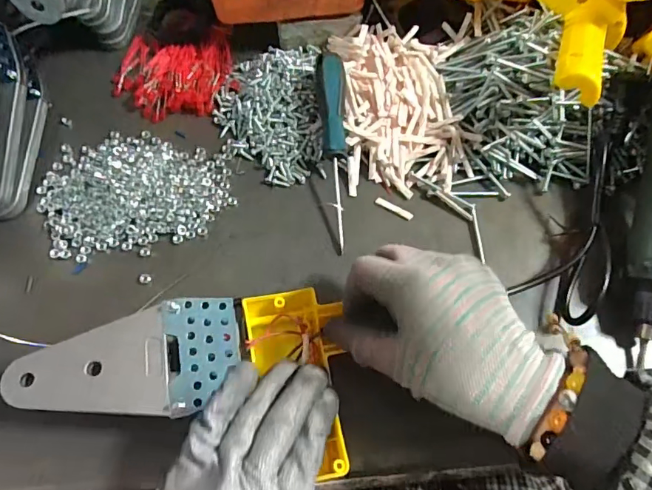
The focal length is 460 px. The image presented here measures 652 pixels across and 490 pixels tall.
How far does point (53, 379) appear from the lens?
268 millimetres

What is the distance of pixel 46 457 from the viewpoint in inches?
11.53

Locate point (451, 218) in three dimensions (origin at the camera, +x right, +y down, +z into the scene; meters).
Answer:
(0.099, -0.021, 0.364)

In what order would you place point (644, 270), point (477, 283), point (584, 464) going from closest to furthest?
point (584, 464) → point (477, 283) → point (644, 270)

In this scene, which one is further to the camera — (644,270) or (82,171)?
(82,171)

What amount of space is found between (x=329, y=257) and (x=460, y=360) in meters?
0.140

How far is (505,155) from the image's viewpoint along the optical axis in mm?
377

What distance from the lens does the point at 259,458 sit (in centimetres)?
23.5

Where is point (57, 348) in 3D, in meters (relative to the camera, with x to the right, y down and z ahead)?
(-0.160, 0.062, 0.274)

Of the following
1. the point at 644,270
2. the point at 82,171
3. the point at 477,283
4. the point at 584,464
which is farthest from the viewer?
the point at 82,171

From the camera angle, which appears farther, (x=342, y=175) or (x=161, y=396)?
(x=342, y=175)

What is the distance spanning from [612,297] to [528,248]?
0.066 m

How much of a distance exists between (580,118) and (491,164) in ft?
0.280

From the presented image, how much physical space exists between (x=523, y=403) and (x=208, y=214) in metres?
0.248

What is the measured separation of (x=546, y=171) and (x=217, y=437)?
1.047ft

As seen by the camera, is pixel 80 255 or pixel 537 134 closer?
pixel 80 255

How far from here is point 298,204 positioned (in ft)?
1.198

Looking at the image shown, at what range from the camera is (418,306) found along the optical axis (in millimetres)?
238

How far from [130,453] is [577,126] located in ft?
1.365

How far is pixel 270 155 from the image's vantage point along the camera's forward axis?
37.5cm

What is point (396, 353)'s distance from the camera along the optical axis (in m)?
0.256

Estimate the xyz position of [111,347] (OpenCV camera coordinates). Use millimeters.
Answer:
(-130, 62, 279)

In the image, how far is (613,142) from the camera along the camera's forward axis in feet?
1.212
